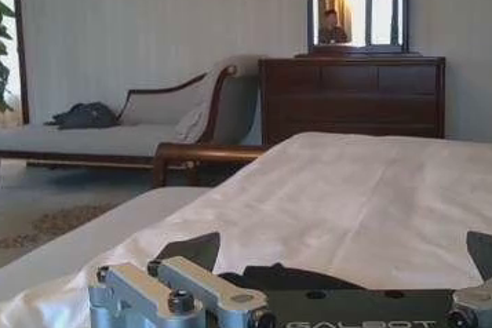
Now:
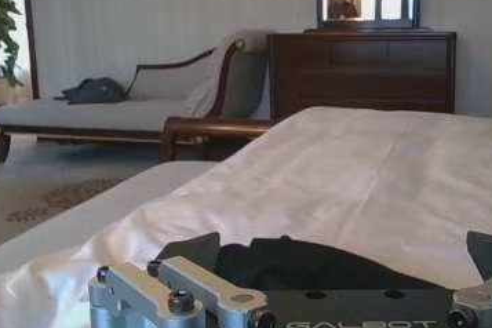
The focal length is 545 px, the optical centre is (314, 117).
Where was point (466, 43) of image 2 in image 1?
[455, 68]
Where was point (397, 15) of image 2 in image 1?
[387, 40]
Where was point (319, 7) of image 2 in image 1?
[309, 32]
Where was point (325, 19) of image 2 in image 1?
[316, 44]
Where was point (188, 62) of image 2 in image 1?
[179, 87]
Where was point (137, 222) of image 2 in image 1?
[130, 250]
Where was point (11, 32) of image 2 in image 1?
[2, 57]
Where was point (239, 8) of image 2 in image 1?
[230, 34]
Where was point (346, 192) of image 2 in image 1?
[338, 218]
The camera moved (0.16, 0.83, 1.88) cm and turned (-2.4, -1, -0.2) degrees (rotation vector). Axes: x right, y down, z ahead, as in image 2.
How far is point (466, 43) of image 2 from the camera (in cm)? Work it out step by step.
In image 1: (455, 68)
Lens distortion: small
With the camera's turn undone = (455, 68) rotated by (2.4, 1, 0.2) degrees = (466, 45)
Parallax in y = 45 − 43 = 2 px, too small to triangulate
Depth by eye ≈ 344.0 cm
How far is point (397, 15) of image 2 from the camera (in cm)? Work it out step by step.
In image 1: (387, 40)
Lens distortion: small
With the camera's turn undone = (387, 40) rotated by (2.4, 1, 0.2) degrees = (398, 17)
Parallax in y = 17 − 15 = 2 px, too small to triangulate
Depth by eye ≈ 349.8 cm
